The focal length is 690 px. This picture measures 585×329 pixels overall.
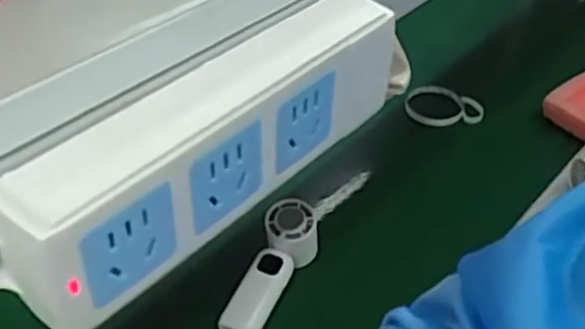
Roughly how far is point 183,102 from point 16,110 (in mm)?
55

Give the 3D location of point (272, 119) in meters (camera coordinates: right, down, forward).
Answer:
(-0.007, -0.016, 0.244)

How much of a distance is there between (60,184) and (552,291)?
236mm

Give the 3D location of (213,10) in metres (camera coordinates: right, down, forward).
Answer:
(-0.028, -0.055, 0.244)

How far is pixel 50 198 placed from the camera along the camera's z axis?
19.2 centimetres

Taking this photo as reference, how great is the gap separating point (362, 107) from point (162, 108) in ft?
0.32

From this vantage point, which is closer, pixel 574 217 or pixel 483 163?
pixel 574 217

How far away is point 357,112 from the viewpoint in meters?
0.29

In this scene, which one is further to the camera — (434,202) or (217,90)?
(434,202)

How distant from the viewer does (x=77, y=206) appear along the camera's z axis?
0.19 meters

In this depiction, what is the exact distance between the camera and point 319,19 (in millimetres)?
275

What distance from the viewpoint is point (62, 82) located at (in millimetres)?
206

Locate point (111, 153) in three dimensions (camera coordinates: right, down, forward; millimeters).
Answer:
(-55, -4, 208)

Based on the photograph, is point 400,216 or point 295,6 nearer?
point 295,6

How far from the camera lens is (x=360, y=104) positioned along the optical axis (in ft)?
0.96

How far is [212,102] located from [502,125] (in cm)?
79.9

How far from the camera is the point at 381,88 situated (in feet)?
0.98

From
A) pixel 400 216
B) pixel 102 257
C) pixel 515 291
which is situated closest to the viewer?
pixel 102 257

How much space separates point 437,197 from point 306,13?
26.36 inches

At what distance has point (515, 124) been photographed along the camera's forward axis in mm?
962

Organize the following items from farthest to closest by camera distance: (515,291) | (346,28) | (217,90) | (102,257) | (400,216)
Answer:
(400,216) > (515,291) > (346,28) > (217,90) > (102,257)

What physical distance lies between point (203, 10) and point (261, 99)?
0.127 feet

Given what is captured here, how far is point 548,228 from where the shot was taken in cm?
34.2
